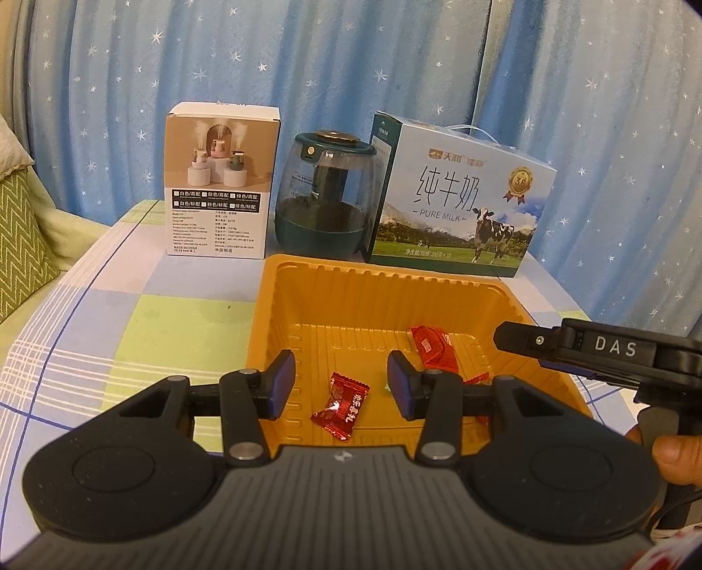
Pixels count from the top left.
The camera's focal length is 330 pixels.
What's the camera depth reading for pixel 84,133?
Options: 26.7 inches | 49.4 inches
Answer:
26.7 inches
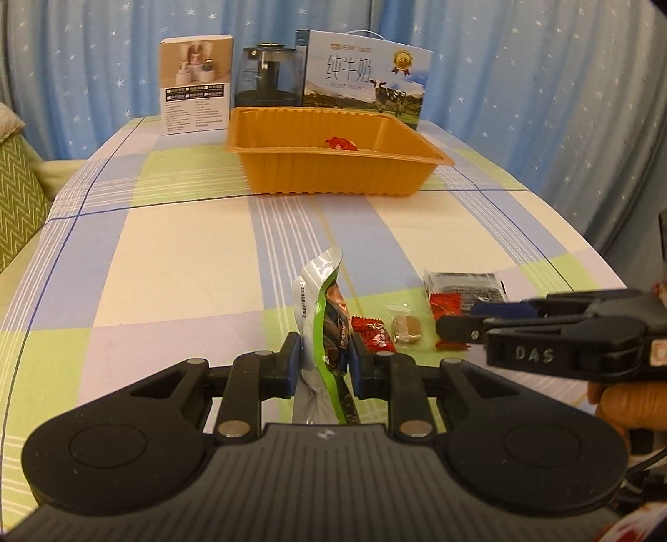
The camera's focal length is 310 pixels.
What's the camera depth reading for pixel 567,289?
Options: 5.8 inches | 11.9 inches | 2.8 inches
Answer:
11.9 inches
